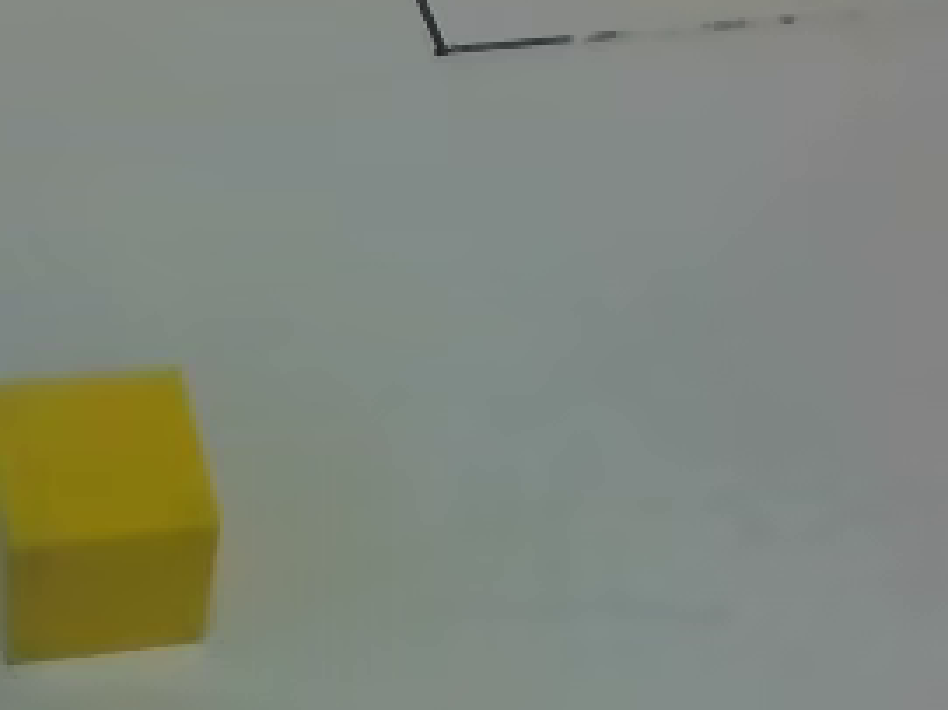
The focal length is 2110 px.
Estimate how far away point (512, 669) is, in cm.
41.4
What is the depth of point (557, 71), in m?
0.511
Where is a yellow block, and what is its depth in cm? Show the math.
Pixel: (96, 473)
Endpoints: (91, 378), (115, 647)
Span in the image = √((115 − 91)² + (647 − 378)²) = 270 px
True span ≈ 5.1 cm
Distance = focal length × true span ÷ span in the image = 2110 × 5.1 ÷ 270 = 39.9 cm
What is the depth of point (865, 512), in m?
0.444
